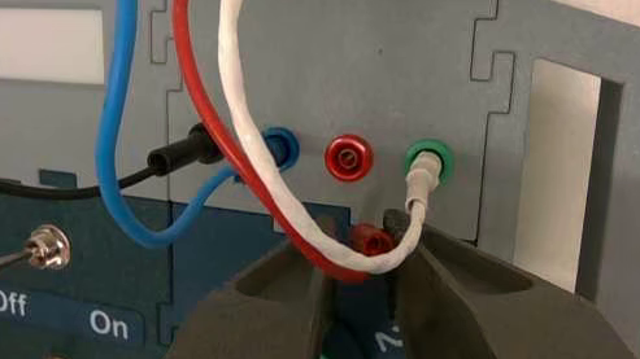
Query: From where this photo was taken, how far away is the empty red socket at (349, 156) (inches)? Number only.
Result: 6.4
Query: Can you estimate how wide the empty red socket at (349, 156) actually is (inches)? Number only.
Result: 0.6
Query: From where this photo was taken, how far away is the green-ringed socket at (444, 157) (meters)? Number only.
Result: 0.154
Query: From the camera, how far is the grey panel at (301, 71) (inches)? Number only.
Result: 6.4
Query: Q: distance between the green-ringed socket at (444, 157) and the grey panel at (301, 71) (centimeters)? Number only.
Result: 4.8
